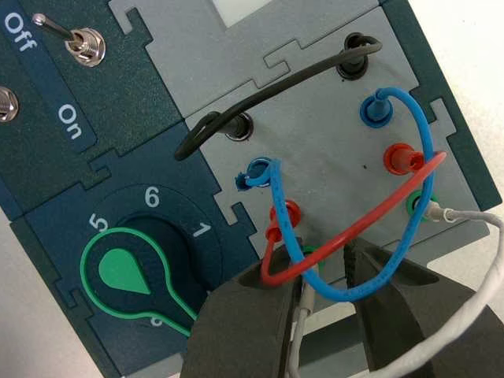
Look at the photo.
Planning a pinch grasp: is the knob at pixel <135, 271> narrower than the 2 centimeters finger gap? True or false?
False
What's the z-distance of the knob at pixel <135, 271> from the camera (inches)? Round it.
6
